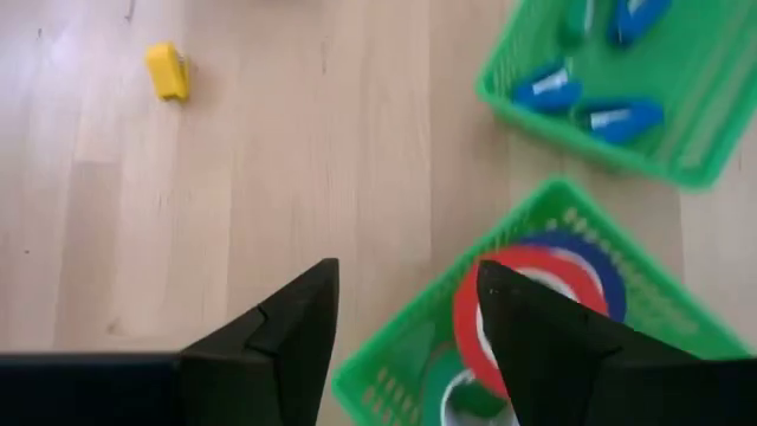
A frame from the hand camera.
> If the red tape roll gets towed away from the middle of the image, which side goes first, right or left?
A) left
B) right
B
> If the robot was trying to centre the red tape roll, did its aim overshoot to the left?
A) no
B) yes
B
